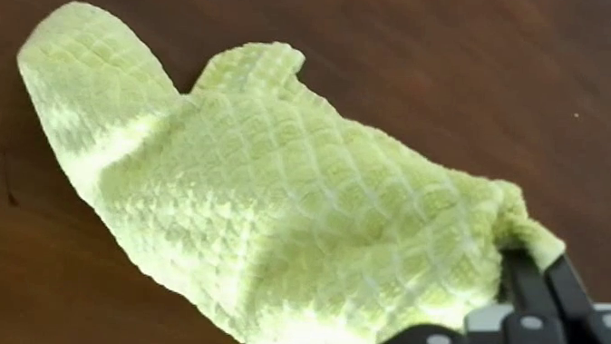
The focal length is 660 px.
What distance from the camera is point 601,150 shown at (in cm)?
64.6

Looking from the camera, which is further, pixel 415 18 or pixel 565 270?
pixel 415 18

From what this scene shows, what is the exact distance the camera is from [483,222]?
16.3 centimetres

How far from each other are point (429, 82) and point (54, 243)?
307mm

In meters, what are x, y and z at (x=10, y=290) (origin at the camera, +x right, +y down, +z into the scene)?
(-0.164, 0.068, 0.405)

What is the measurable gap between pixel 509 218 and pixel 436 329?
53 mm

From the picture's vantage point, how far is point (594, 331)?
11.7 cm

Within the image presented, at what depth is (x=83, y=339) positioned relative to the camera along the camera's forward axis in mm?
419

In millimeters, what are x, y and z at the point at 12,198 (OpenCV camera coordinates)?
(-164, 16, 412)

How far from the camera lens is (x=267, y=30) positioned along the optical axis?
493mm

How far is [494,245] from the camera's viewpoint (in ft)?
0.534

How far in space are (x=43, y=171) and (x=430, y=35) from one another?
312 mm

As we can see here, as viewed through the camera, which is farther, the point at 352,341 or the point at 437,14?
the point at 437,14

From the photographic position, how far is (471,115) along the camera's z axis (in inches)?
22.51

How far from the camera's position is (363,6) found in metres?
0.532

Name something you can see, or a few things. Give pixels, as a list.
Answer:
- yellow towel (276, 210)

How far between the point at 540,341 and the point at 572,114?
0.569m
